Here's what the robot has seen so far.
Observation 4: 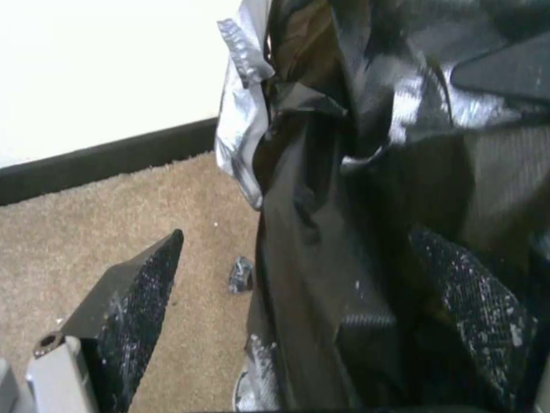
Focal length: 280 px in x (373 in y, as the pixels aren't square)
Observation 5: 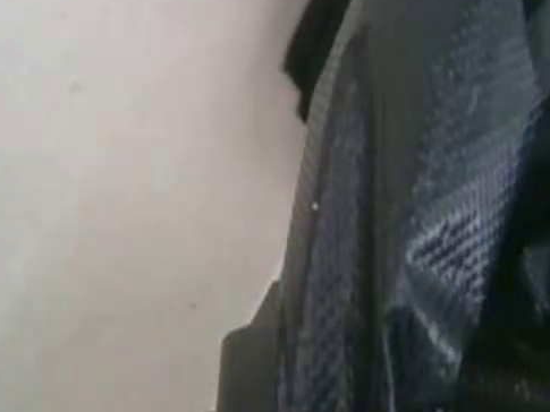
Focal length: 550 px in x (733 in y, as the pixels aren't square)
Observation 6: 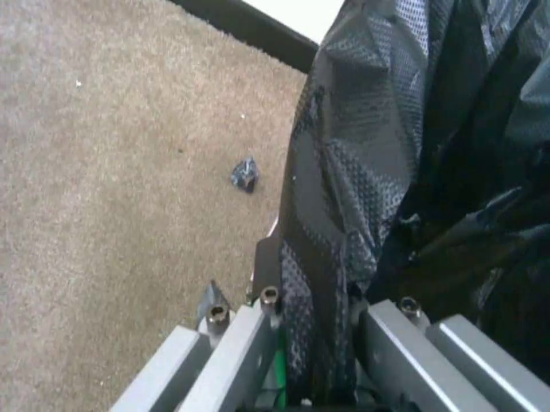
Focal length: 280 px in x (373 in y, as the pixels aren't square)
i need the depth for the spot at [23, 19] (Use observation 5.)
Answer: It's about 0.348 m away.
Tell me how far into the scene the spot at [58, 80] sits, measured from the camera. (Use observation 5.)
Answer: 0.367 m, roughly.
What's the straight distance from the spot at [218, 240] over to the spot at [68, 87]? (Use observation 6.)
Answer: Around 0.264 m.
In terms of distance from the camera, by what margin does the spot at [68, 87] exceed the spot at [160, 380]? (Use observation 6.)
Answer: Close to 0.313 m.
